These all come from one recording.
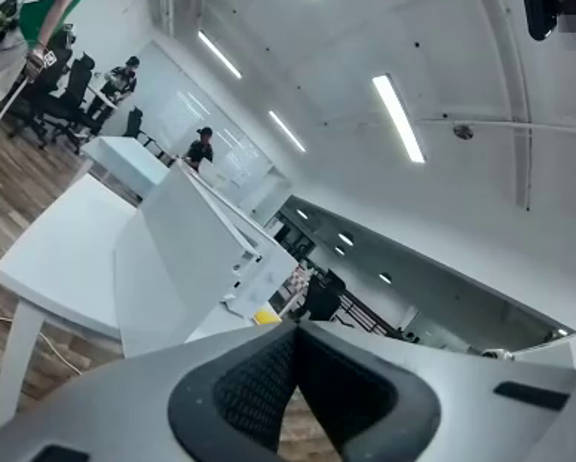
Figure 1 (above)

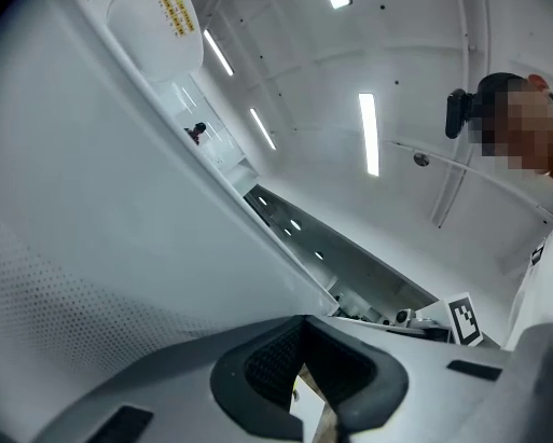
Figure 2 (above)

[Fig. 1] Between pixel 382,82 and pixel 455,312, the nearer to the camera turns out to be pixel 382,82.
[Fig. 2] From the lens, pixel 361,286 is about 4.95m away.
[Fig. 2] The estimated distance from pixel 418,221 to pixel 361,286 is 3.37m.
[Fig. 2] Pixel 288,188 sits 4.69m from the camera.
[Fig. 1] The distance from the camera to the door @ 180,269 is 0.28m.
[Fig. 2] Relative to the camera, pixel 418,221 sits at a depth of 2.52m.
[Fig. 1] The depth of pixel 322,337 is 0.09m.
